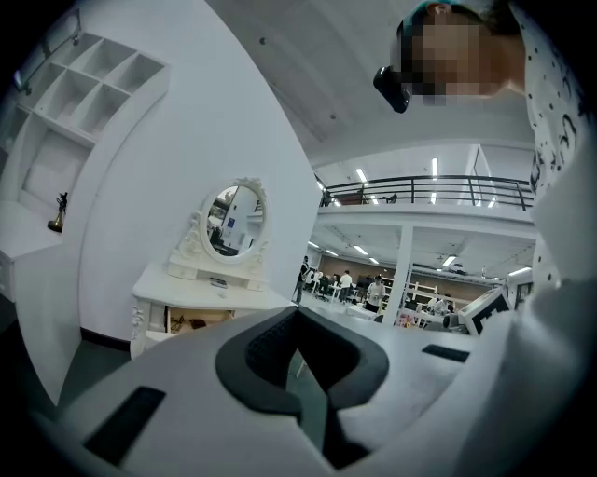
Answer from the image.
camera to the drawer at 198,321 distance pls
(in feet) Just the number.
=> 1.8
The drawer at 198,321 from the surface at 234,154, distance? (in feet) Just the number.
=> 3.7
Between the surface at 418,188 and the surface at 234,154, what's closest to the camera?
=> surface at 234,154
